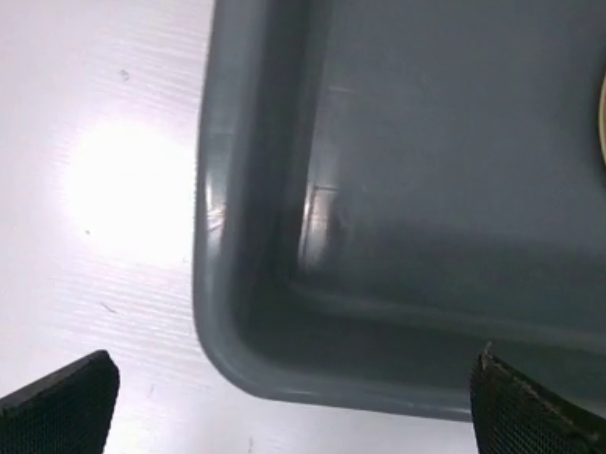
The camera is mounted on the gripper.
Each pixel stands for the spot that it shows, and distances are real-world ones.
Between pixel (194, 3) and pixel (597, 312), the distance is 36.4 cm.
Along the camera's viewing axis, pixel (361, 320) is 44.0 cm out.
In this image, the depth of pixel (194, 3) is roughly 44.8 cm.
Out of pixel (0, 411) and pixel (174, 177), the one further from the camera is pixel (174, 177).
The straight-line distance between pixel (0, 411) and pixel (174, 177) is 35.6 cm.
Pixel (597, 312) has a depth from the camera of 44.0 cm.
